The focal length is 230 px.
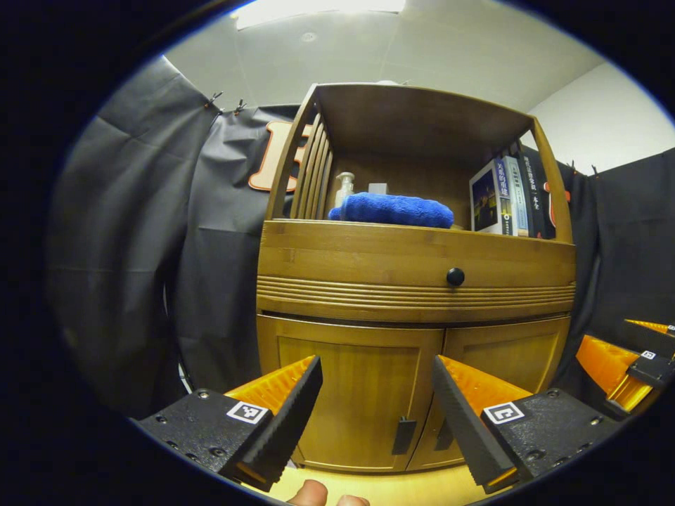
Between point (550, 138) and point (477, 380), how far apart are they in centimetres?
160.3

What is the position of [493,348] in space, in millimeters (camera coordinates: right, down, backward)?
(225, 165, -248)

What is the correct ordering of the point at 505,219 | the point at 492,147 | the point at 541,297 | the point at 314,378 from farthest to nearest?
the point at 492,147 → the point at 505,219 → the point at 541,297 → the point at 314,378

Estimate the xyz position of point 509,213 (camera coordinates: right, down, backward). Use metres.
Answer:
(0.362, -0.101, -0.371)

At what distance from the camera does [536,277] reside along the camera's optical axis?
0.232 metres

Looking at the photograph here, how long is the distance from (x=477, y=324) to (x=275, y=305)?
10.94 inches

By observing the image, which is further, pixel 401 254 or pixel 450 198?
pixel 450 198

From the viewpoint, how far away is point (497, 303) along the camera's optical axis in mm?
240

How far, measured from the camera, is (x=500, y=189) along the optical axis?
15.26 inches

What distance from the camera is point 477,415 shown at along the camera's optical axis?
0.192 feet

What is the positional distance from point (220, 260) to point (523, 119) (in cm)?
92.8

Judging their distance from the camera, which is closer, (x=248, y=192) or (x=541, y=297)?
(x=541, y=297)

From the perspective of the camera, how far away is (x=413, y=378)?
26.2 centimetres

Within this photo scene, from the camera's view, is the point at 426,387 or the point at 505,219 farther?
the point at 505,219

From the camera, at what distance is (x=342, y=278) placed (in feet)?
0.916

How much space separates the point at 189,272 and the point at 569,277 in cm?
88.8

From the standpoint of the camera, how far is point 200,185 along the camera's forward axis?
598 millimetres

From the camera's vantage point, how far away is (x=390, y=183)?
67.2 cm

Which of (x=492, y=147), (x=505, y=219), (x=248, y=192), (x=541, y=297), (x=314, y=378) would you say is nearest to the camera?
(x=314, y=378)

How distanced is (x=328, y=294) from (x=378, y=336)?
0.295 ft

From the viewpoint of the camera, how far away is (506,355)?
0.242 m

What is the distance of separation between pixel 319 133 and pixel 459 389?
657 mm

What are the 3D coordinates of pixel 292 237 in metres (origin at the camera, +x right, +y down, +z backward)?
(-0.061, -0.024, -0.299)
